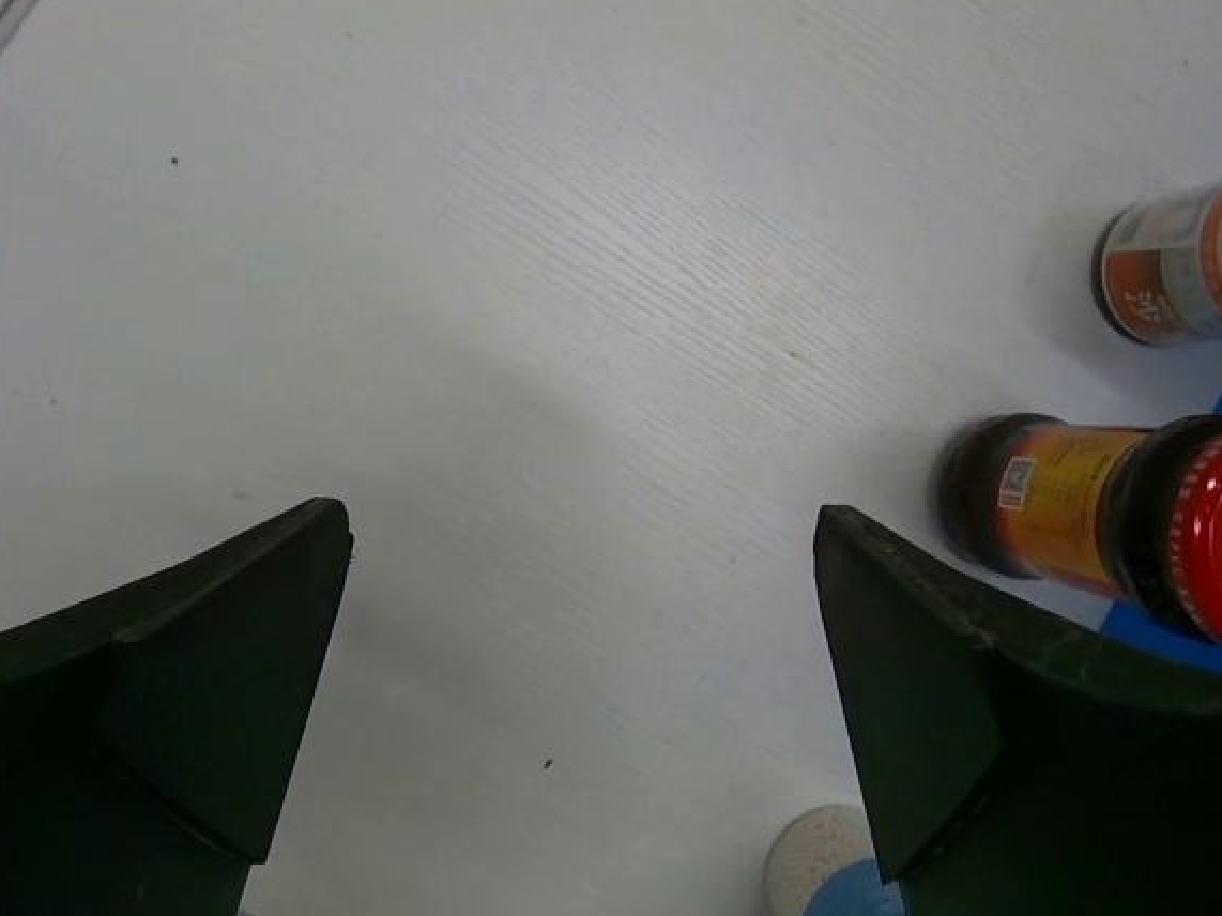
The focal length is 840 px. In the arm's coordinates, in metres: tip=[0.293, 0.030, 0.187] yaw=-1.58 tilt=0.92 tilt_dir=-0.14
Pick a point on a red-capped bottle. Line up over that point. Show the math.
Red-capped bottle: at (1175, 521)
Going straight down, the gripper lands at: (519, 481)
Offset right in the picture ≈ 0.163 m
Offset up in the picture ≈ -0.005 m
Picture right, in the arm's axes = (cos(yaw), sin(yaw)) = (cos(-1.58), sin(-1.58)) = (-0.009, -1.000)
Picture up, in the arm's axes = (-sin(yaw), cos(yaw)) = (1.000, -0.009)
Move = offset right × picture right + offset up × picture up = 0.163 × (-0.009, -1.000) + (-0.005) × (1.000, -0.009) = (-0.006, -0.163) m
Goal = tip + move = (0.293, 0.030) + (-0.006, -0.163) = (0.287, -0.133) m
Length of the move = √((-0.006)² + (-0.163)²) = 0.163 m
Lined up to begin with (within 0.02 m)? 0.163 ≥ 0.02, so no
